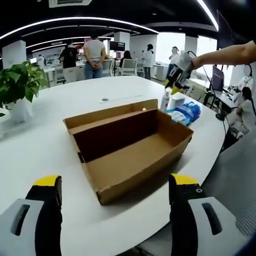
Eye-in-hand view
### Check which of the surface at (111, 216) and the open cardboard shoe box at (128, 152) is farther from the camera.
The open cardboard shoe box at (128, 152).

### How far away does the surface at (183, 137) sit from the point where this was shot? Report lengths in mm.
Approximately 322 millimeters.

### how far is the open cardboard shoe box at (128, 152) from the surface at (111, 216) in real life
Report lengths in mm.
Approximately 188 millimeters.

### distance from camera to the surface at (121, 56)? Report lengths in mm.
Approximately 3486 millimeters.

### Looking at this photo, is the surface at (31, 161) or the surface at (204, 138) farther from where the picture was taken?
The surface at (204, 138).

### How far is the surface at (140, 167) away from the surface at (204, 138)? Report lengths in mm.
Approximately 336 millimeters.

